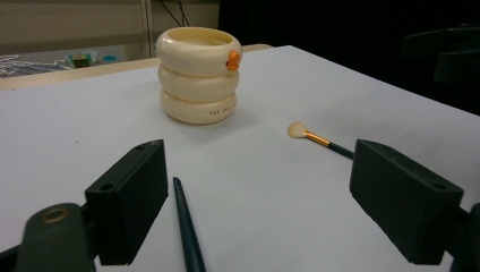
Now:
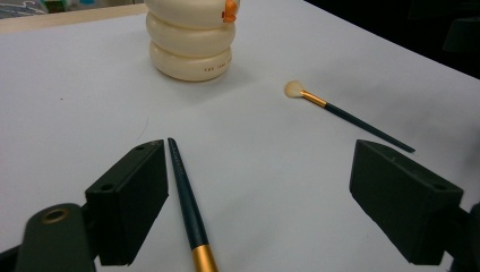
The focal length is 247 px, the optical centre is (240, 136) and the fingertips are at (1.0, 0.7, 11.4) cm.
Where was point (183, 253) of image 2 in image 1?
out of view
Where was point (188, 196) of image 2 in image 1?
[190, 235]
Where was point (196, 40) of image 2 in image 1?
[202, 86]
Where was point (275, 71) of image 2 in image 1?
[278, 114]
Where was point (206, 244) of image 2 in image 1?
out of view
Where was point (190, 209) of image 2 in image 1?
[192, 248]
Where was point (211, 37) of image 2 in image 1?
[216, 84]
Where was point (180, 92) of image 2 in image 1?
[187, 134]
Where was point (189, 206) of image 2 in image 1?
[191, 245]
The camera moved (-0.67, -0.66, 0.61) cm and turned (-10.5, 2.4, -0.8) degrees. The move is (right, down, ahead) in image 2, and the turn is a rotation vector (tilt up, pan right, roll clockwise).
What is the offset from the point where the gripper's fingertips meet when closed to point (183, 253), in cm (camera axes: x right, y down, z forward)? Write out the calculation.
Same point in image 1: out of view, so can't triangulate
Estimated depth ≈ 16.4 cm
Right of the camera = (x - centre x) * depth / focal length = (183 - 240) * 16.4 / 247 = -3.8 cm
Down from the camera = (y - centre y) * depth / focal length = (253 - 136) * 16.4 / 247 = 7.8 cm
From the fingertips = (right, down, depth) - fingertips = (-3.8, 7.8, 16.4) - (1.0, 0.7, 11.4) = (-4.8, 7.1, 5.0) cm
Is that point where the fingertips would close? no
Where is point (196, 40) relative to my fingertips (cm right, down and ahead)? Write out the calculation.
Same point in image 1: (202, 86)
Lens distortion: small
Corrected for the turn = (202, 86) rotated by (10.5, -2.4, 0.8) degrees = (190, 35)
Disparity in x = 190 - 196 = -6 px, too small to triangulate
Estimated depth ≈ 25.7 cm
Right of the camera = (x - centre x) * depth / focal length = (196 - 240) * 25.7 / 247 = -4.6 cm
Down from the camera = (y - centre y) * depth / focal length = (40 - 136) * 25.7 / 247 = -10.0 cm
From the fingertips = (right, down, depth) - fingertips = (-4.6, -10.0, 25.7) - (1.0, 0.7, 11.4) = (-5.6, -10.7, 14.3) cm
Is that point where the fingertips would close? no
